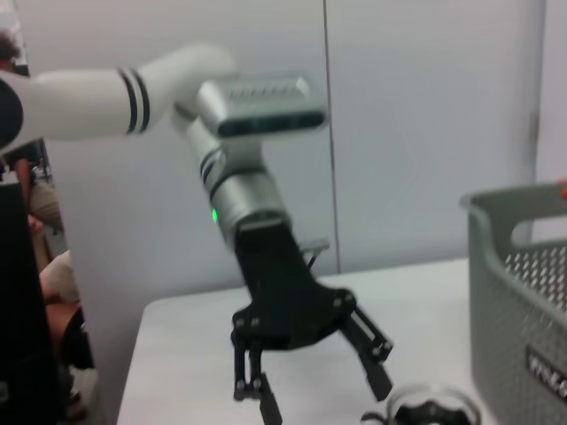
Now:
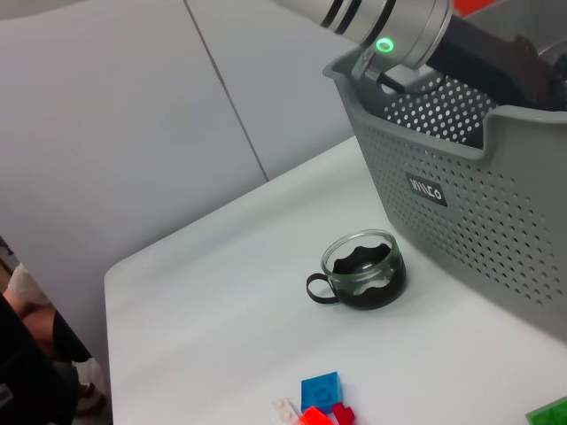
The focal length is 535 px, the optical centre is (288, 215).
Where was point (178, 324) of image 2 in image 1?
[203, 397]
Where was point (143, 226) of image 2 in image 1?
[201, 270]
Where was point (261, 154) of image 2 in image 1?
[344, 243]
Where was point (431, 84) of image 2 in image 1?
[566, 249]
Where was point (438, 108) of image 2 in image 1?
[564, 276]
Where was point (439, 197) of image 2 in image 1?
[564, 394]
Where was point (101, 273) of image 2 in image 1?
[142, 304]
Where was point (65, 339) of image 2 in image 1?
[74, 340]
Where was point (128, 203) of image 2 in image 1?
[197, 243]
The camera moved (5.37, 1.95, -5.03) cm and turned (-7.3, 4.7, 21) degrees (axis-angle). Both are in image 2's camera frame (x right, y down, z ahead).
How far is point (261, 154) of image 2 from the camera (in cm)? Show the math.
In image 1: (344, 243)
Lens distortion: small
Corrected for the turn = (344, 243) rotated by (7.3, -4.7, -21) degrees = (295, 162)
Shift in x = 295 - 261 = 34 px
Pixels from centre = 295 - 288 = 7 px
Depth = (focal length · move right - pixels from centre · move ahead) / shift = (535 · 5.37 - 7 · (-5.03)) / 34 = (2872.95 - (-35.21)) / 34 = 2908.16 / 34 = 85.5 cm
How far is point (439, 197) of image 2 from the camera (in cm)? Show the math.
In image 1: (564, 394)
Lens distortion: small
Corrected for the turn = (564, 394) rotated by (7.3, -4.7, -21) degrees = (537, 222)
Shift in x = 537 - 439 = 98 px
Pixels from centre = 537 - 288 = 249 px
Depth = (focal length · move right - pixels from centre · move ahead) / shift = (535 · 5.37 - 249 · (-5.03)) / 98 = (2872.95 - (-1252.47)) / 98 = 4125.42 / 98 = 42.1 cm
